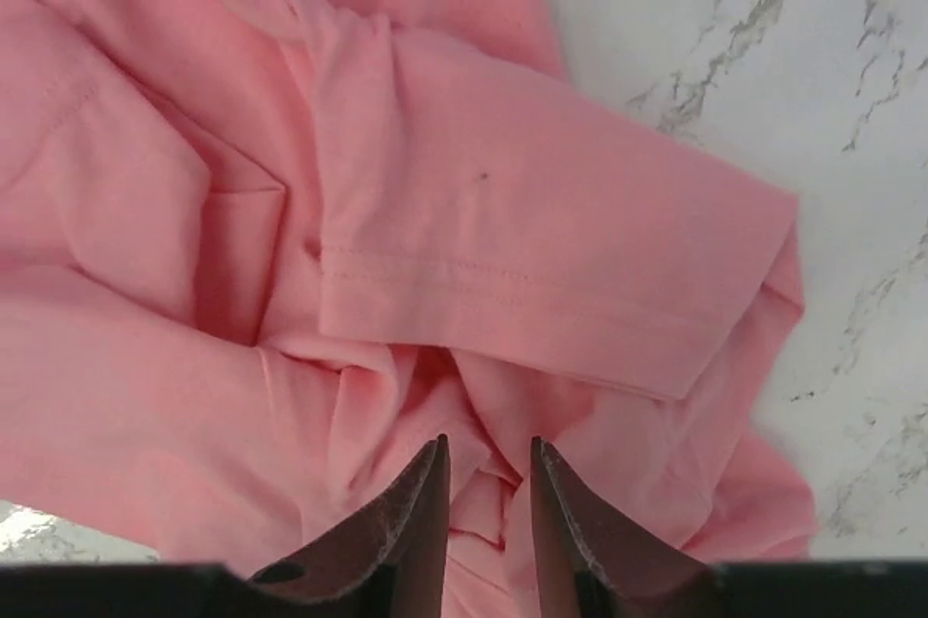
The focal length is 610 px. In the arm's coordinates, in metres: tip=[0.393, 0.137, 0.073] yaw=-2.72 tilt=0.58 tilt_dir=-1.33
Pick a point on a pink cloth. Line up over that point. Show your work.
Pink cloth: at (192, 389)
Going straight down, the gripper lands at: (478, 422)
Gap right in the picture ≈ -0.080 m
Gap up in the picture ≈ 0.010 m
Picture right, in the arm's axes = (cos(yaw), sin(yaw)) = (cos(-2.72), sin(-2.72)) = (-0.912, -0.409)
Picture up, in the arm's axes = (-sin(yaw), cos(yaw)) = (0.409, -0.912)
Move = gap right * picture right + gap up * picture up = -0.080 * (-0.912, -0.409) + 0.010 * (0.409, -0.912) = (0.077, 0.024) m
New position = tip + move = (0.393, 0.137) + (0.077, 0.024) = (0.470, 0.161) m
Distance to move = sqrt(0.077^2 + 0.024^2) = 0.081 m
Lined up already (within 0.02 m)? 0.081 >= 0.02, so no
